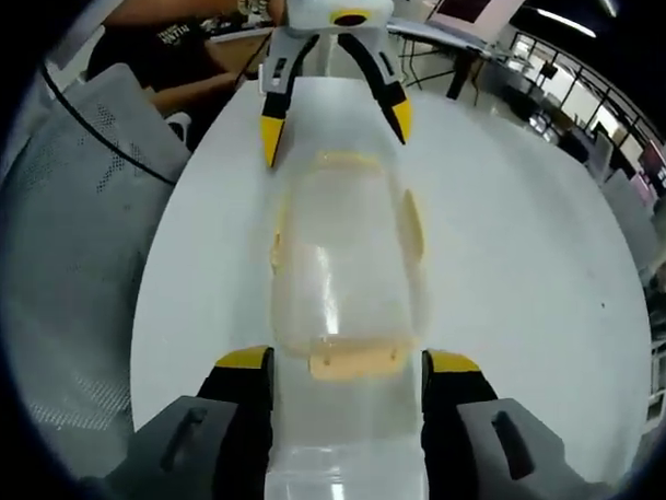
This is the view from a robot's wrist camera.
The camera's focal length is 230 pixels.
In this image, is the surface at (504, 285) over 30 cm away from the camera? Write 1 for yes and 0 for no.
0

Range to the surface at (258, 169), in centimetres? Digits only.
22.1

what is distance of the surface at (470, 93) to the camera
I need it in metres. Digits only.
2.643

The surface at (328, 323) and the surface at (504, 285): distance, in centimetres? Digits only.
16.8

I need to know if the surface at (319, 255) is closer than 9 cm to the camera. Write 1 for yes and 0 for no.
0

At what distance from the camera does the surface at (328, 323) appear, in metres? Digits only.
0.151

